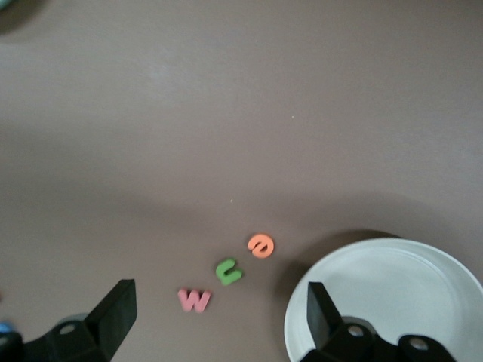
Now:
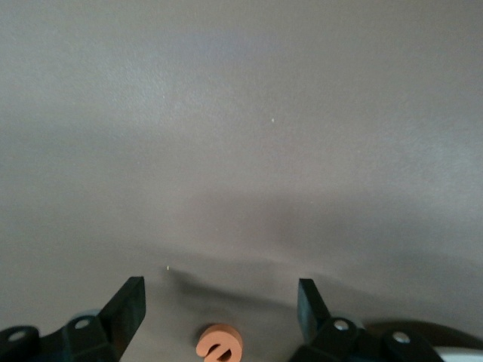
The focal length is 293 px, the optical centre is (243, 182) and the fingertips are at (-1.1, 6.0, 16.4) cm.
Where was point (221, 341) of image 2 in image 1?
[262, 240]
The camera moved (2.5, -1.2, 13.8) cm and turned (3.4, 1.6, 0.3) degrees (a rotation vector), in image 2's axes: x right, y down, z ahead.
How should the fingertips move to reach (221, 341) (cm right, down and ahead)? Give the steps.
Same point in image 1: (262, 240)
Lens distortion: small
Corrected for the turn = (262, 240) rotated by (-3.4, -1.6, -0.3) degrees = (254, 258)
Parallax in y = 258 - 341 = -83 px
Pixels from centre = 258 - 182 = 76 px
Depth = (focal length * move down - pixels from centre * move ahead) / parallax = (293 * (-1.2) - 76 * 13.8) / (-83) = (-351.6 - 1048.8) / (-83) = -1400.4 / (-83) = 16.9 cm
Right of the camera = (x - centre x) * depth / focal length = (221 - 243) * 16.9 / 293 = -1.3 cm
Down from the camera = (y - centre y) * depth / focal length = (341 - 182) * 16.9 / 293 = 9.2 cm
From the fingertips = (right, down, depth) - fingertips = (-1.3, 9.2, 16.9) - (-1.1, 6.0, 16.4) = (-0.2, 3.2, 0.5) cm
Between the fingers? no
